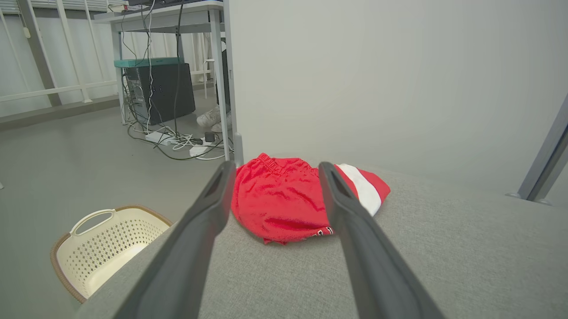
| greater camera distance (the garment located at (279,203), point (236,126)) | point (236,126) |
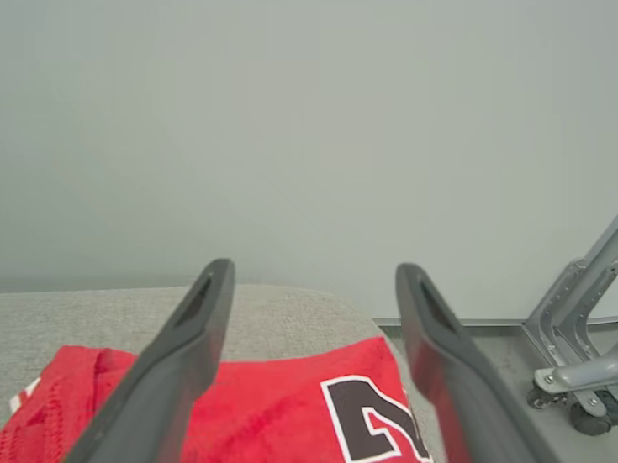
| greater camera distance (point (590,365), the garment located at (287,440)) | point (590,365) |
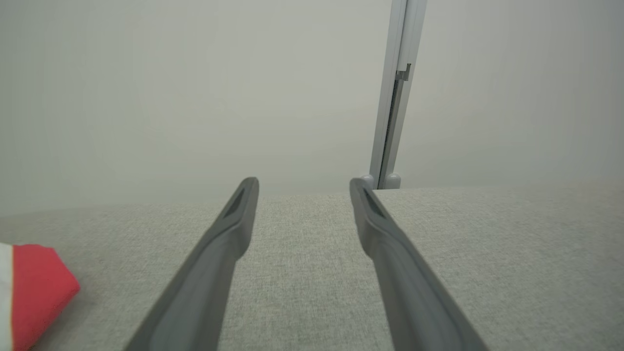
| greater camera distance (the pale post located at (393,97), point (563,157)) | point (563,157) |
